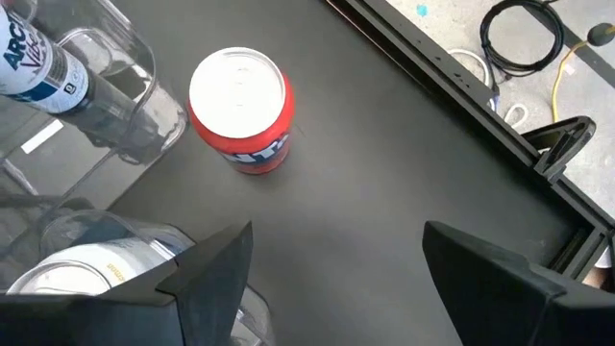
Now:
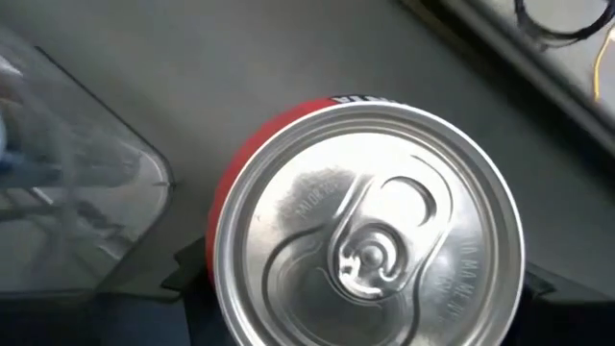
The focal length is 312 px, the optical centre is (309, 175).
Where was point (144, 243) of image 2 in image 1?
[168, 157]
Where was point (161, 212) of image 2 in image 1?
[180, 138]
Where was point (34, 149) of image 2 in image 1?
[102, 95]
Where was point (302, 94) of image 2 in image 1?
hidden
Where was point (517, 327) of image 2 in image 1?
on the gripper
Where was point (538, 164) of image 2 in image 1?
[429, 122]
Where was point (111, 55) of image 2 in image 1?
[156, 40]
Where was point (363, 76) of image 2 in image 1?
[315, 61]
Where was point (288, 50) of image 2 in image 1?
[267, 43]
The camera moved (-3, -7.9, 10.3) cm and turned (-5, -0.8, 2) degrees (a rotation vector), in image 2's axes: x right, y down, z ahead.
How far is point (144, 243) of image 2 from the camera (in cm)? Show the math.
Match in image 1: (168, 157)
Lens distortion: small
Corrected for the turn = (168, 157) rotated by (5, 0.8, -2) degrees = (171, 135)
Parallax in y = 135 - 243 = -108 px
Pixels from centre = 135 - 175 = -40 px
Depth = (focal length × move down - pixels from centre × move ahead) / parallax = (312 × (-7.9) - (-40) × 10.3) / (-108) = (-2464.8 - (-412)) / (-108) = -2052.8 / (-108) = 19.0 cm
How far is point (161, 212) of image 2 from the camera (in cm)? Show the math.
Match in image 1: (180, 138)
Lens distortion: small
Corrected for the turn = (180, 138) rotated by (5, 0.8, -2) degrees = (182, 115)
Parallax in y = 115 - 212 = -97 px
Pixels from centre = 115 - 175 = -60 px
Depth = (focal length × move down - pixels from centre × move ahead) / parallax = (312 × (-7.9) - (-60) × 10.3) / (-97) = (-2464.8 - (-618)) / (-97) = -1846.8 / (-97) = 19.0 cm
